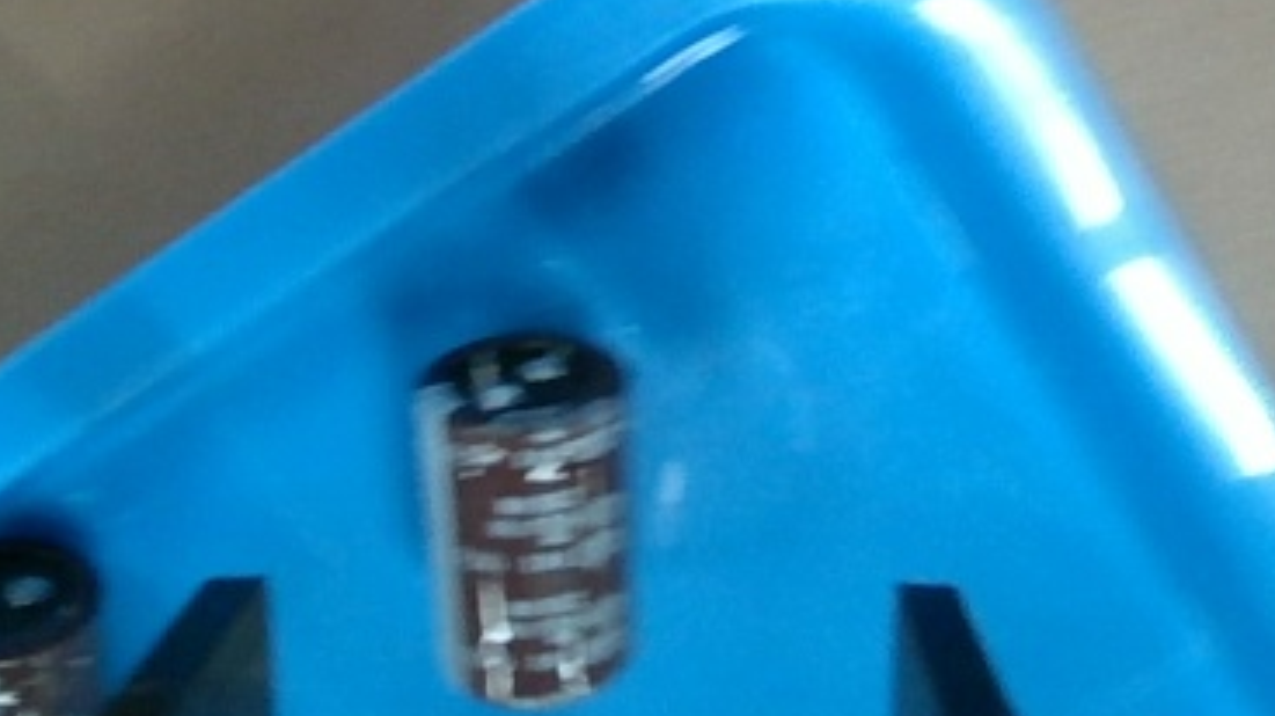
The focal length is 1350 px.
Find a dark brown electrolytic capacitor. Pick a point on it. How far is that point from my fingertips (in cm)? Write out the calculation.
Where the fingertips would meet: at (580, 680), depth ≈ 16.4 cm
Dark brown electrolytic capacitor: at (522, 516), depth ≈ 18.5 cm
Forward = object depth - fingertip depth = 18.5 - 16.4 = 2.1 cm
Right of the fingertips ≈ -0.9 cm
Down from the fingertips ≈ -1.5 cm
Straight-line distance = √(forward² + right² + down²) = √(2.1² + (-0.9)² + (-1.5)²) = 2.7 cm
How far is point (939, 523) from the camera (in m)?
0.214
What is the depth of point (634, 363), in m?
0.203
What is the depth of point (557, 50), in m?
0.160
